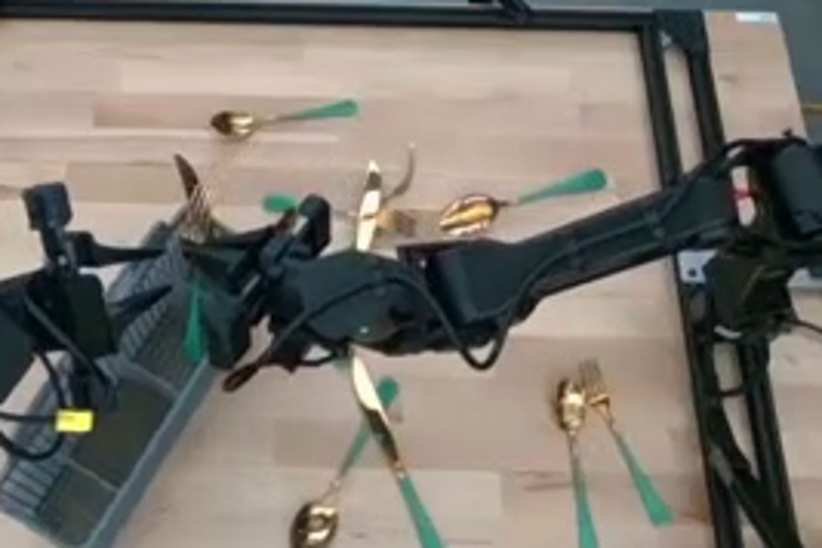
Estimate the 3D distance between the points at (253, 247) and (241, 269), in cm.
3.0
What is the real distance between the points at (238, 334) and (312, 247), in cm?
13.7
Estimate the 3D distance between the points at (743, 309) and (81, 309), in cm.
60.4
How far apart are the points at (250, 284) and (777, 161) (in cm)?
40.4
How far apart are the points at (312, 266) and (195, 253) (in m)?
0.11
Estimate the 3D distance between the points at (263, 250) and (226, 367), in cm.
11.3
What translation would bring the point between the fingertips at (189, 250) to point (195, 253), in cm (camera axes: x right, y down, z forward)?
0.7, 0.1, -1.7
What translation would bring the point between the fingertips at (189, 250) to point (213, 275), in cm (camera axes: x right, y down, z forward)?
2.3, 1.9, -2.3
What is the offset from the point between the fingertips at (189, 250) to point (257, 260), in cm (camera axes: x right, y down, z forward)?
6.0, 0.6, -2.4
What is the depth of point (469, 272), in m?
0.74
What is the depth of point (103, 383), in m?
0.74
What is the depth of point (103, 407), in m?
0.74
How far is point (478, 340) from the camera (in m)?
0.74
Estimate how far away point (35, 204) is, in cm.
73.5
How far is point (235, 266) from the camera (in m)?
0.79
